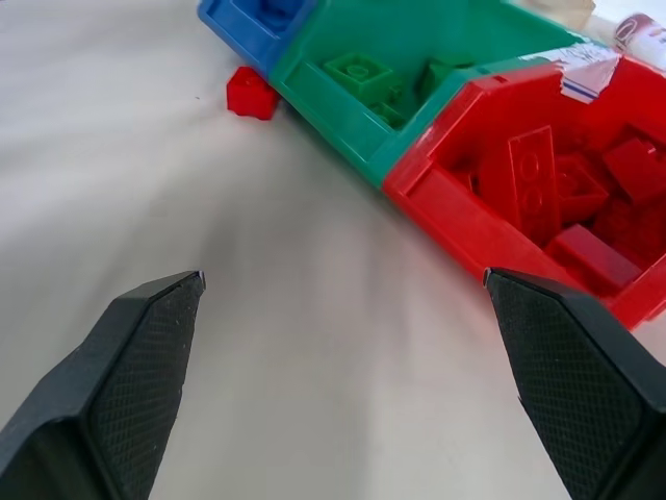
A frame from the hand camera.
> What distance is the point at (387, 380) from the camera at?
171 millimetres
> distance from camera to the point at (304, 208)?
231 millimetres
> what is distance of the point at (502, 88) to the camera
197 millimetres
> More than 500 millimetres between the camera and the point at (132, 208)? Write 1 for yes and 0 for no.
0
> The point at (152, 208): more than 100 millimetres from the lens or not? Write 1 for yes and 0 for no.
1
